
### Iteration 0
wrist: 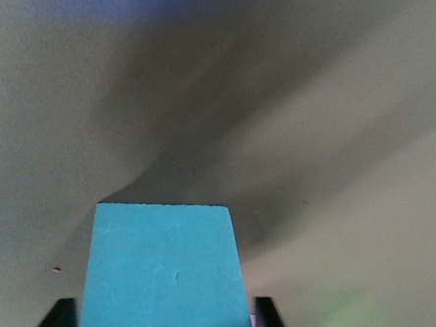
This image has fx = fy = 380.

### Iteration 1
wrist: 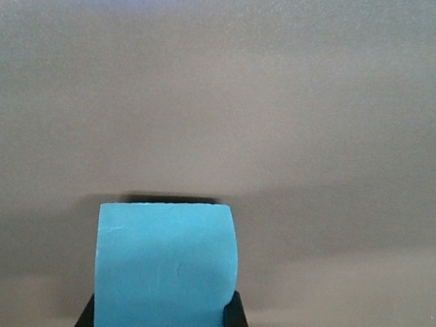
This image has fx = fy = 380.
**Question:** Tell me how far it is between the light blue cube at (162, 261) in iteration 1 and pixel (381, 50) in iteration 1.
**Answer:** ~4.9 inches


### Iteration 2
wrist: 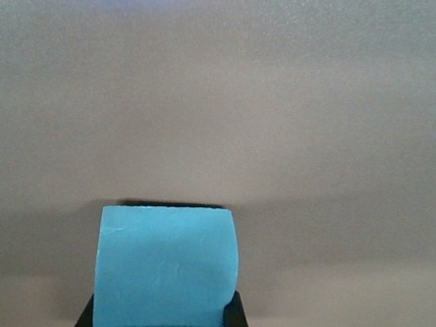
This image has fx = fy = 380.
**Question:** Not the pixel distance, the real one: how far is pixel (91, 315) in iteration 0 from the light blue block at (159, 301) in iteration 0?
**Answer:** ~0.9 inches

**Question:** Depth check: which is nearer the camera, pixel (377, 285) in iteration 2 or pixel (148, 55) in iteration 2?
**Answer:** pixel (148, 55) in iteration 2


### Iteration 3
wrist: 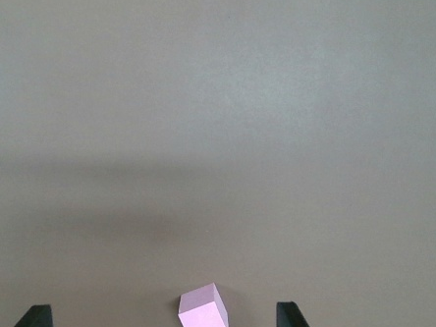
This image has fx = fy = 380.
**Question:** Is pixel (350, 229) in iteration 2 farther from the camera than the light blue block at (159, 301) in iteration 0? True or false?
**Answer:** true

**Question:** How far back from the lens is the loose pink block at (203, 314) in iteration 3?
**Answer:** ~22.2 inches

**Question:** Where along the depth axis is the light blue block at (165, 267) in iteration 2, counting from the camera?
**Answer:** ~5.4 inches

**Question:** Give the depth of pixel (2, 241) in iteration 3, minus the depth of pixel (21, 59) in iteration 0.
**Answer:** 19.3 inches

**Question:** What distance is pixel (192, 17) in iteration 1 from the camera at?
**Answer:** ~5.9 inches

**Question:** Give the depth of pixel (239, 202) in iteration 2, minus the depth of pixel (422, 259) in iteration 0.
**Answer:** -1.7 inches

